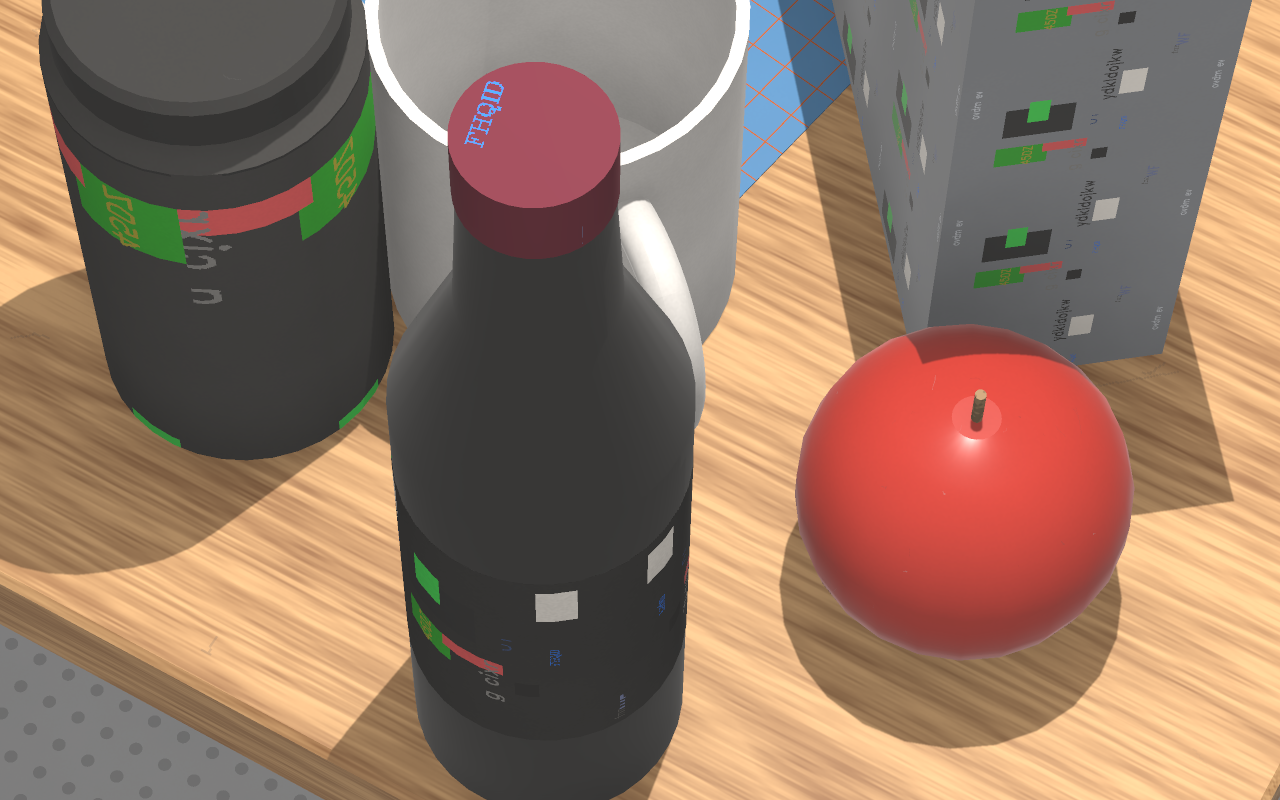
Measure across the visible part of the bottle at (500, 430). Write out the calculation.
Actual span: about 5.8 cm
Endpoints: (389, 430), (693, 430)
Span in pixels = 693 - 389 = 304 px
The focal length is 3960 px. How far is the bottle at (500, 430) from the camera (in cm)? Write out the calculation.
Distance from the camera = focal length * actual span / span in pixels = 3960 * 5.8 / 304 = 75.6 cm
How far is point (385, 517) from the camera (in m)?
0.907
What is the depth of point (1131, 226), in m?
0.873
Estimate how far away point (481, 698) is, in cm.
82.5
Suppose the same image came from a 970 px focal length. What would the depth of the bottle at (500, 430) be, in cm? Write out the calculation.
Distance from the camera = focal length * actual span / span in pixels = 970 * 5.8 / 304 = 18.5 cm
